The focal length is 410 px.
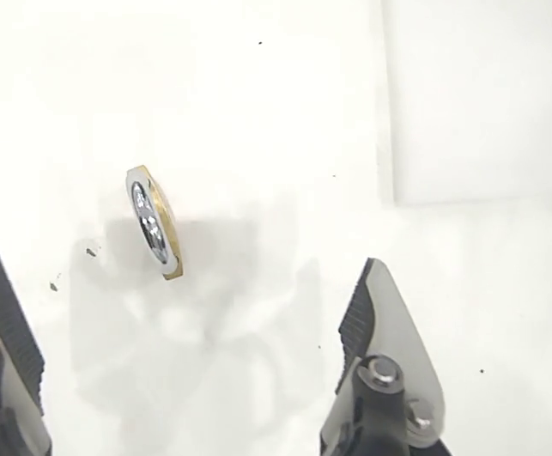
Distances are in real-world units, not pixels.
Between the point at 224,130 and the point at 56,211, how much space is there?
8.6 centimetres

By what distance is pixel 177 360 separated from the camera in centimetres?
18.6

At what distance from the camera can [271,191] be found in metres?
0.195

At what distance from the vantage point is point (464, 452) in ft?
0.710

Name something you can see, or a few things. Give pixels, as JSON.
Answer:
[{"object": "small brass padlock", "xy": [152, 218]}]

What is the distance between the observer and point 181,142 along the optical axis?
186 millimetres

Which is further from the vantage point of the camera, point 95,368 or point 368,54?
point 368,54

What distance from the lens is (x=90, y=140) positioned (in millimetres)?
178

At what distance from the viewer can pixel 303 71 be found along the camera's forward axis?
197mm

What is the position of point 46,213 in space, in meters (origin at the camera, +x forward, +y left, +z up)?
(0.173, 0.104, 0.007)

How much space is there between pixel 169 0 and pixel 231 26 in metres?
0.031

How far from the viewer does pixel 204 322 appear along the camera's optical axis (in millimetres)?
189

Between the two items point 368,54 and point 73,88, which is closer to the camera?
point 73,88

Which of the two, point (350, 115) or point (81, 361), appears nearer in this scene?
point (81, 361)

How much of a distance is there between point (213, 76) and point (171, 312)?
0.362 feet

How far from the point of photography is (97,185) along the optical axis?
17.8 centimetres

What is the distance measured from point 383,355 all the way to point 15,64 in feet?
0.625

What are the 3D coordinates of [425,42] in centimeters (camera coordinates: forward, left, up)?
(20.7, -6.7, 8.5)
